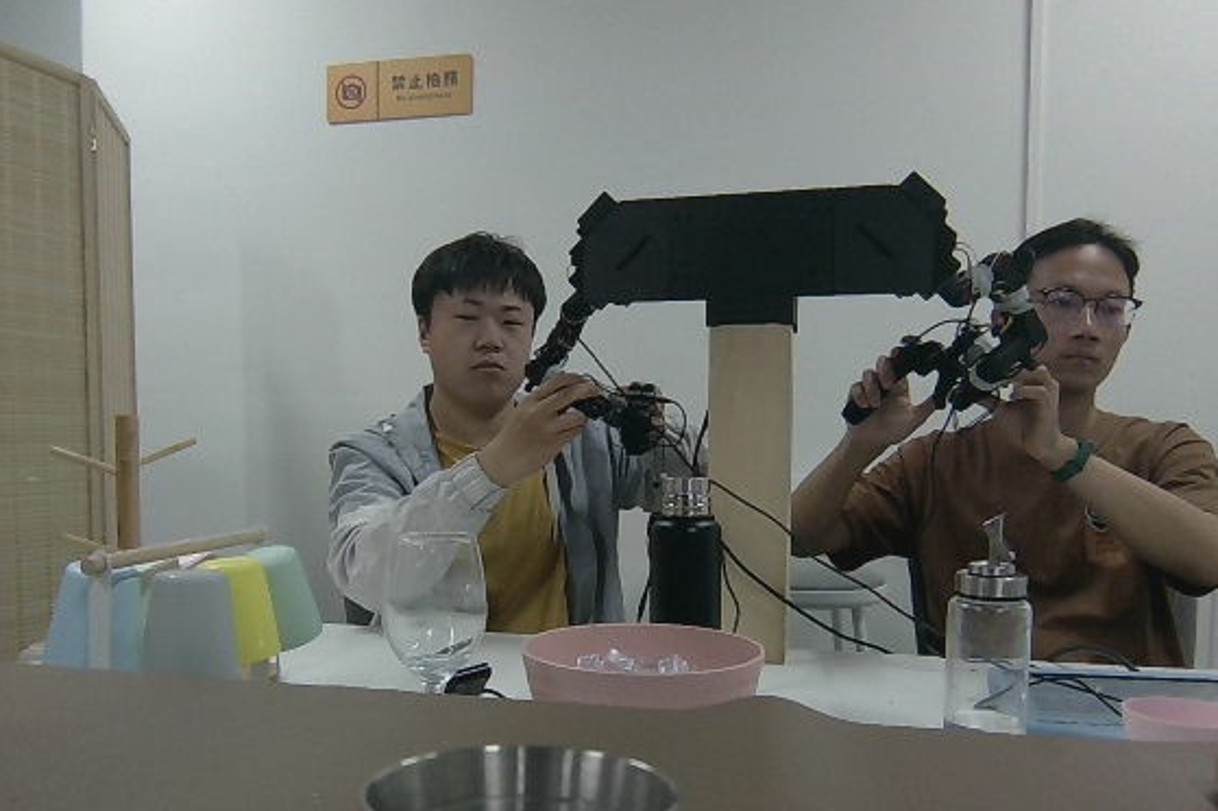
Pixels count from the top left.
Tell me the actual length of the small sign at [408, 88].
Around 39 centimetres
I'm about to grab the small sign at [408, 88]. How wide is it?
Around 14 centimetres
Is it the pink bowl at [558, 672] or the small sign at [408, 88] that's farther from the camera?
The small sign
